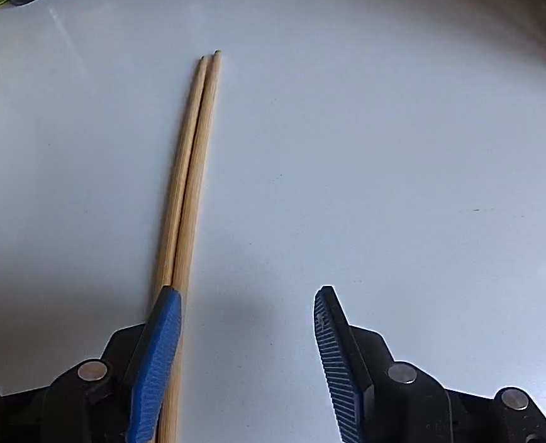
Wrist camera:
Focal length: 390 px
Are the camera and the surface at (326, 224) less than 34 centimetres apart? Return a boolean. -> True
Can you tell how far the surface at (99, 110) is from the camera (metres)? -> 0.209
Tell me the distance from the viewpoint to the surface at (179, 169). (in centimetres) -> 17.9
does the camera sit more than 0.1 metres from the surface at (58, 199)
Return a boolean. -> True
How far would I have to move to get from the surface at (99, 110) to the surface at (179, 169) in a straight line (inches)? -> 3.1
